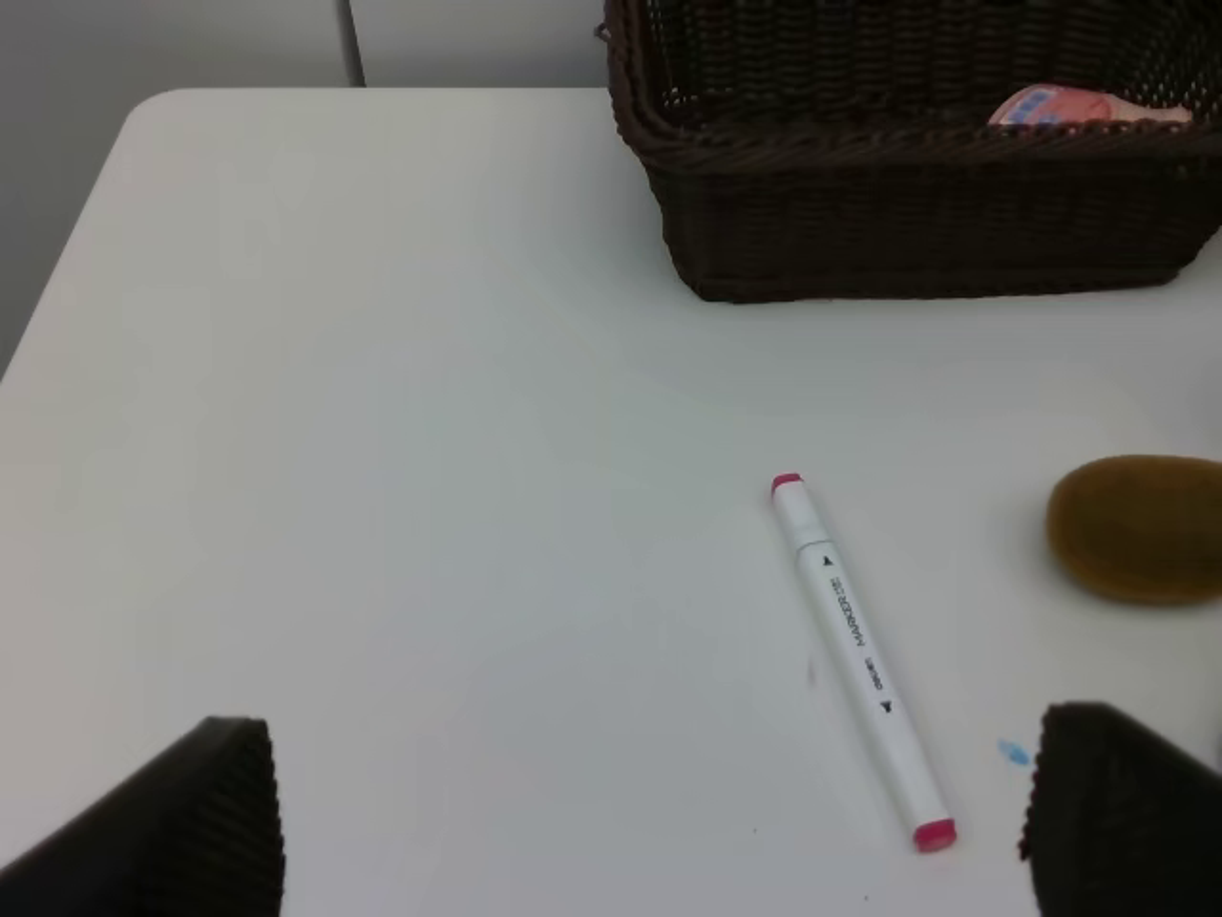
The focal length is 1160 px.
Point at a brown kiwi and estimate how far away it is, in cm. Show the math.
Position in the image: (1140, 530)
Opposite edges: (1133, 455), (1133, 602)
Size in pixels = 602 - 455 = 147 px
Actual size ≈ 5.7 cm
Depth = focal length * actual size / size in pixels = 1160 * 5.7 / 147 = 45.0 cm
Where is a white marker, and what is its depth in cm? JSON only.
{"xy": [860, 656], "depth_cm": 40.6}
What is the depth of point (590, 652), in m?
0.423
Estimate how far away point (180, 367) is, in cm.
52.6
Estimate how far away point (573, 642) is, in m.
0.426
